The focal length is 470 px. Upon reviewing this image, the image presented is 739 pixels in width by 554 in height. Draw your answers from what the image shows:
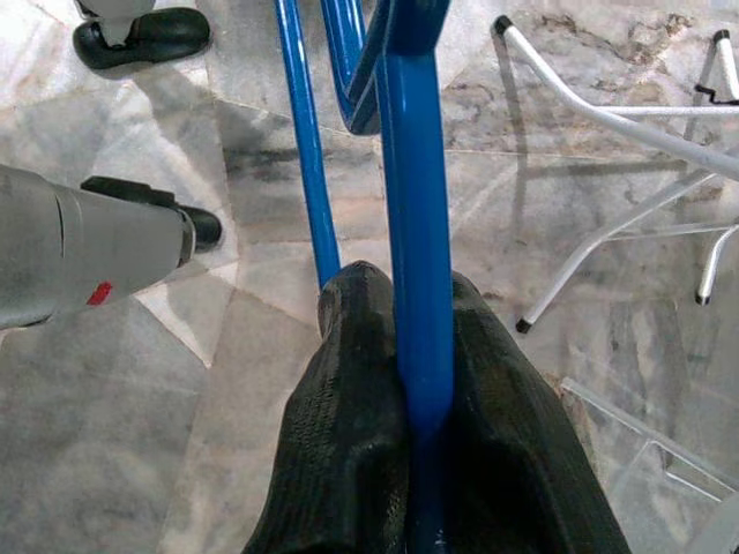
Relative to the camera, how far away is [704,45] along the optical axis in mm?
974

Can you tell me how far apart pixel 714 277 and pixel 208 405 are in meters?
1.068

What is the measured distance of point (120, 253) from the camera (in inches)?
11.22

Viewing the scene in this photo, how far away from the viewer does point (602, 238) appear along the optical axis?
79.7 cm

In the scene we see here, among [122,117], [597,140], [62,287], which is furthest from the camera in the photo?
[597,140]

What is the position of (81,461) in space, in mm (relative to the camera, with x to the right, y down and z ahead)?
(-451, 292, 739)

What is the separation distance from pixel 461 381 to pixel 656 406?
3.961 feet

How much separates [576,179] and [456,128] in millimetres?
276

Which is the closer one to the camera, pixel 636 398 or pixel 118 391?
pixel 118 391

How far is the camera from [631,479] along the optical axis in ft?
3.454

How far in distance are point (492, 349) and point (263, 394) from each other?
2.578ft

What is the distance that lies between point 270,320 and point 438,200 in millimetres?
753

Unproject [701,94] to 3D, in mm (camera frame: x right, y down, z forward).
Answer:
(698, -380, 982)

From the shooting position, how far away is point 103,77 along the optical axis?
68.5 centimetres

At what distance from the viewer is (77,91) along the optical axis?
2.224ft

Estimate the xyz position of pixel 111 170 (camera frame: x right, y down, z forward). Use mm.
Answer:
(-382, -156, 698)

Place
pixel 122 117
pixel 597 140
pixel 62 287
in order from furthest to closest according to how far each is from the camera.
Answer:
pixel 597 140, pixel 122 117, pixel 62 287

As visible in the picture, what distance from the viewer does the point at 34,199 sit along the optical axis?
0.217 meters

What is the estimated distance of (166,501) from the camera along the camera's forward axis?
781 millimetres

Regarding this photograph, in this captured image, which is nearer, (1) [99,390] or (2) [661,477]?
(1) [99,390]

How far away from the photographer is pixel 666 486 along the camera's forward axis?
1085 mm

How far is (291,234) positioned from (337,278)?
702mm
